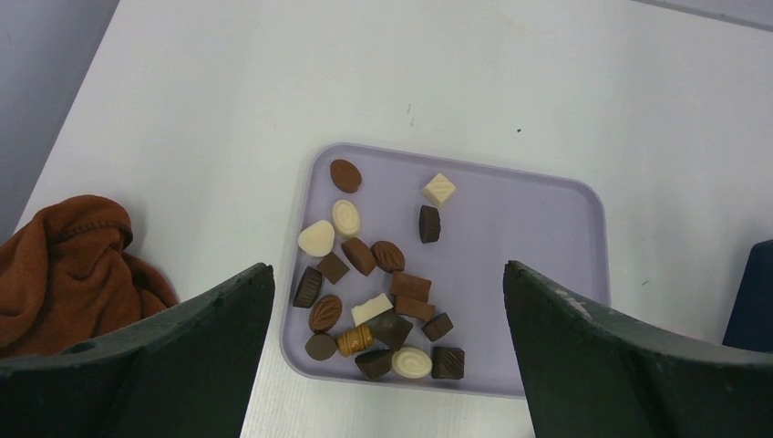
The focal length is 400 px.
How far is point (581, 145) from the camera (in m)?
0.447
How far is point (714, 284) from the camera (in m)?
0.417
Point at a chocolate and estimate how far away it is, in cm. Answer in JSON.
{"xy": [358, 253], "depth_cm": 35.3}
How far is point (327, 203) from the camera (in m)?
0.380
